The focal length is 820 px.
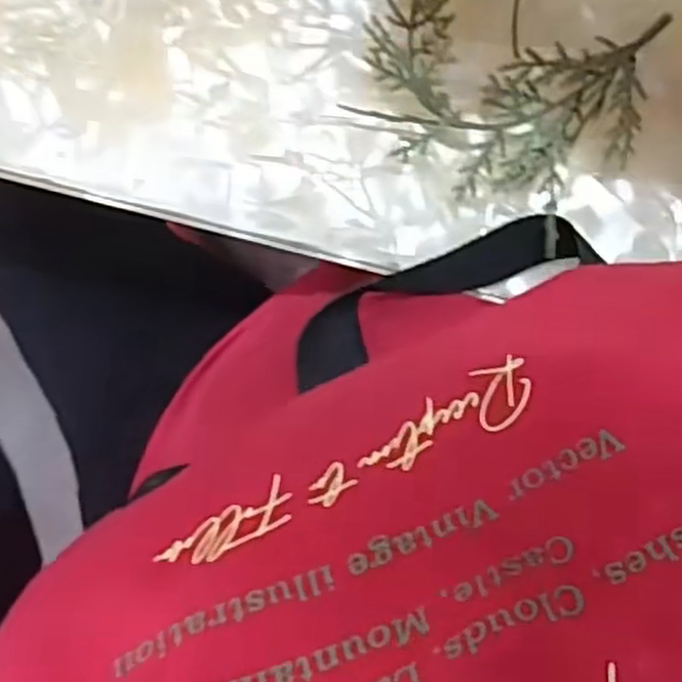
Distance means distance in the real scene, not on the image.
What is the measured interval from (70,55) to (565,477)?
0.22m

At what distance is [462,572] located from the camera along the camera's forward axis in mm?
166

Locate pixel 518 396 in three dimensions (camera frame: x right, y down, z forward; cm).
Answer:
(4.1, 1.2, 18.2)

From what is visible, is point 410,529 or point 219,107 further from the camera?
point 219,107

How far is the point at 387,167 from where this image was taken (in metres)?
0.28

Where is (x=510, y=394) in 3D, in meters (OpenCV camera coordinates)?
(0.039, 0.012, 0.183)

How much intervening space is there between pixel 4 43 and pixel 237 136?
8.5cm

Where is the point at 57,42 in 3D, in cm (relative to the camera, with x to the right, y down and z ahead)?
(-9.4, -10.1, 28.0)

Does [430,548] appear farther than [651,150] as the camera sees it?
No

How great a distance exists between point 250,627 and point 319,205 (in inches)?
6.02

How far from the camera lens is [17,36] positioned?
283 millimetres

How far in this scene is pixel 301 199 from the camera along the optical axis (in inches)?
11.09

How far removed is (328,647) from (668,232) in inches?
7.17

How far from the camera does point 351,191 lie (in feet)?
0.92

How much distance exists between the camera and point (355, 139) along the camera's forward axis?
0.27 m

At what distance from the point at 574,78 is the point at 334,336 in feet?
0.37

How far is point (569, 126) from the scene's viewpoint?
254 mm

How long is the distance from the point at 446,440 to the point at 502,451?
1.3cm

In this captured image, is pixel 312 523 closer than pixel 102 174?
Yes

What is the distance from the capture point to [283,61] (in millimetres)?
273

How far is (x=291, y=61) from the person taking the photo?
273 millimetres
